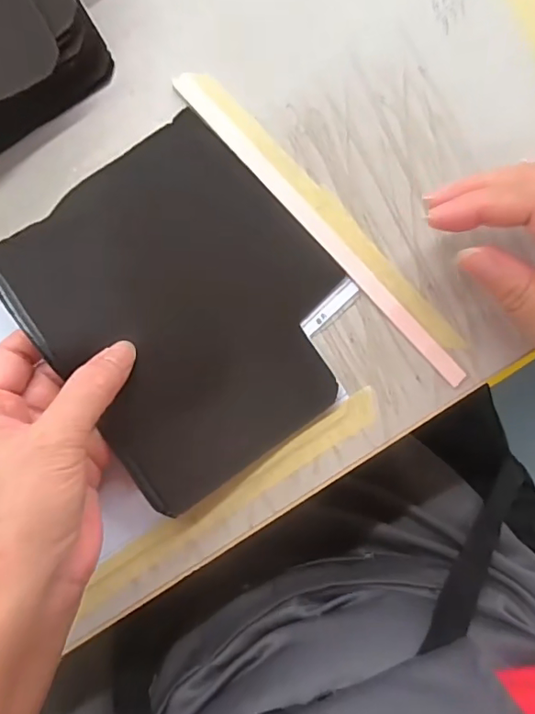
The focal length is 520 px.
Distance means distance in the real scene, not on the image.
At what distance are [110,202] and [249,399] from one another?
0.413 feet

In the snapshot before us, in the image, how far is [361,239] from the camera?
0.928 ft

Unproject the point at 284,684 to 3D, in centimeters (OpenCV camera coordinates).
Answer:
(1.0, 18.6, 29.6)

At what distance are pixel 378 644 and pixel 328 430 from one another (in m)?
0.129

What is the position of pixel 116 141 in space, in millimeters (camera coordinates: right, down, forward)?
(-81, -116, 282)

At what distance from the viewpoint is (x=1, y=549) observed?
0.684ft

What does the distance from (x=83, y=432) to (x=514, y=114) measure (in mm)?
274

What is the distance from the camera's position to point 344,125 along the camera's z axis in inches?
11.01

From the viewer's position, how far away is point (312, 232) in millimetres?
280

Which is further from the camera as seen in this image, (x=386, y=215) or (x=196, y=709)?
(x=196, y=709)

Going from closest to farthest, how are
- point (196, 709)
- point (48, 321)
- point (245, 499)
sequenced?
point (48, 321)
point (245, 499)
point (196, 709)

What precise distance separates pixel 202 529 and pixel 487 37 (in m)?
0.307

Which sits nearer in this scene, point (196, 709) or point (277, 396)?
point (277, 396)

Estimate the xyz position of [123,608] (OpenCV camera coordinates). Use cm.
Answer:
(-7.9, 13.9, 28.9)

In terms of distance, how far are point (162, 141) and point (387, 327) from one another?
15.6cm

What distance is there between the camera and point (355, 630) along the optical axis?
1.026ft

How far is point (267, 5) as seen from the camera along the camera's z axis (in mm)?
279

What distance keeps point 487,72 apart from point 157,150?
181 mm

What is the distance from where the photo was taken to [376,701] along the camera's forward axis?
0.236 m

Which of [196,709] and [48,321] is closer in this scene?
[48,321]

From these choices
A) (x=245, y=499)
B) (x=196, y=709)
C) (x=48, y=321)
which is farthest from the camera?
(x=196, y=709)

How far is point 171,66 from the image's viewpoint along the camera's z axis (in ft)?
0.914

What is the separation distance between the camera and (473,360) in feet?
0.937
